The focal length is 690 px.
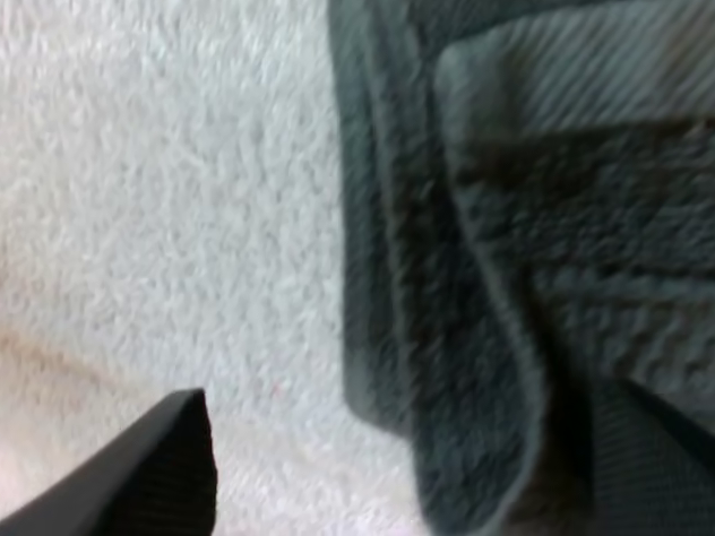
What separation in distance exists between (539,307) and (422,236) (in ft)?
0.101

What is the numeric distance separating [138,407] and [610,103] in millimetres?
190

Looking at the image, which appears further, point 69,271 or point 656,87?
point 69,271

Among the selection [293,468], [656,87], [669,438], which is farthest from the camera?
[293,468]

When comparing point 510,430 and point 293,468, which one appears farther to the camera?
point 293,468

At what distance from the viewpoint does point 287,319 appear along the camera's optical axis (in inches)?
7.68

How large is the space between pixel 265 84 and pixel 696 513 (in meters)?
0.134

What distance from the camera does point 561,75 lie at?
13.3 centimetres

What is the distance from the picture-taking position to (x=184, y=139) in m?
0.194

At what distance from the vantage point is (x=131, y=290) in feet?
0.752

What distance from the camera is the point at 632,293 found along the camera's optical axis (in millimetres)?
138

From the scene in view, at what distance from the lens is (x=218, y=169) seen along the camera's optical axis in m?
0.191

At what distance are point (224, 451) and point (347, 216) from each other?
0.105 meters

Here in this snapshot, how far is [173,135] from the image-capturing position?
196 millimetres

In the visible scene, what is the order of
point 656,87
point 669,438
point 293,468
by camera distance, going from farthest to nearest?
point 293,468 → point 656,87 → point 669,438

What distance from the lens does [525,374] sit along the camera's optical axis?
5.73 inches

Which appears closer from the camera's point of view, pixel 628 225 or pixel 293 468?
pixel 628 225

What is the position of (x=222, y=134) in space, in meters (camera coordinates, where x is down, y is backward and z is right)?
(-0.036, -0.186, -0.036)

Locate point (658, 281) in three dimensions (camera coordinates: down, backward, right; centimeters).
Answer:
(0.3, -13.5, 5.9)

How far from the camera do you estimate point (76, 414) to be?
10.71 inches

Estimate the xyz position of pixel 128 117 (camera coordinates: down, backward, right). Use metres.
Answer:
(-0.044, -0.204, -0.067)

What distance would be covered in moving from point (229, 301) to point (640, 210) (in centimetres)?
12.0

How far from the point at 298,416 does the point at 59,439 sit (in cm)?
13.2
